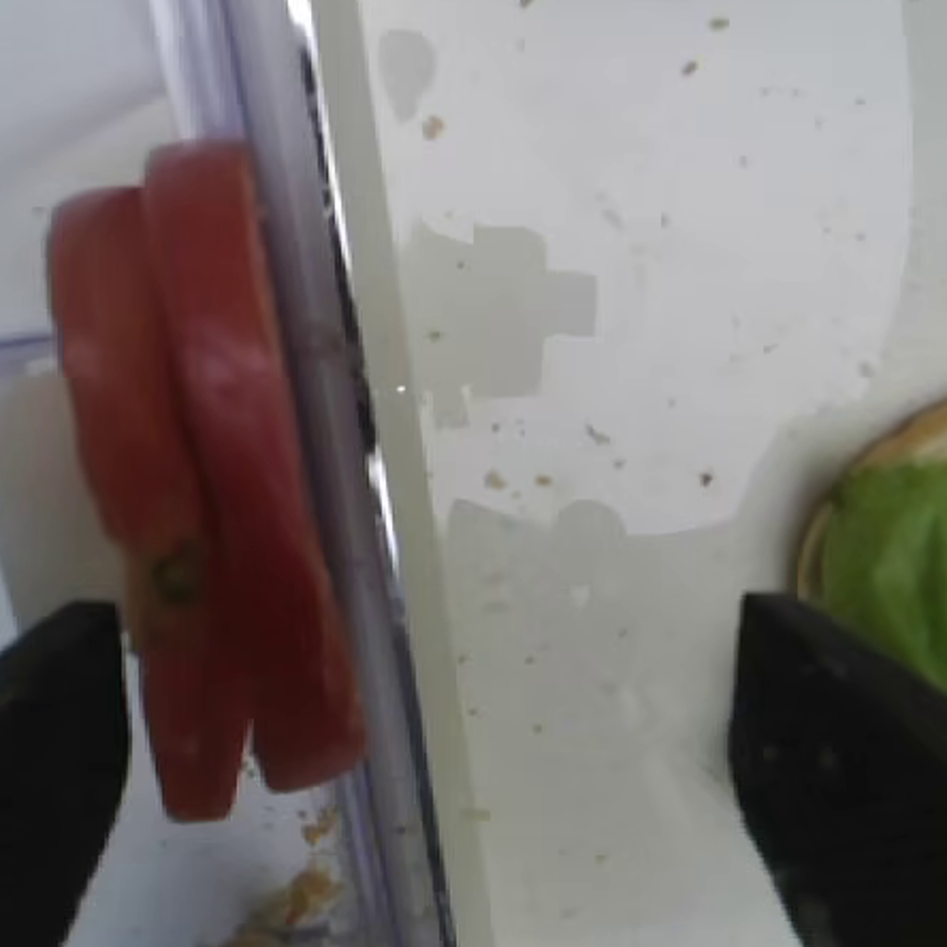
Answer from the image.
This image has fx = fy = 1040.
**Estimate the left/right move needed to align the gripper with the red tomato slice at (139, 468). (Unit: centimetres)**
left 3.7 centimeters

**In the direction the gripper is pointing, how far off is the red tomato slice at (139, 468)? (Unit: centimetres)**
2.0 centimeters

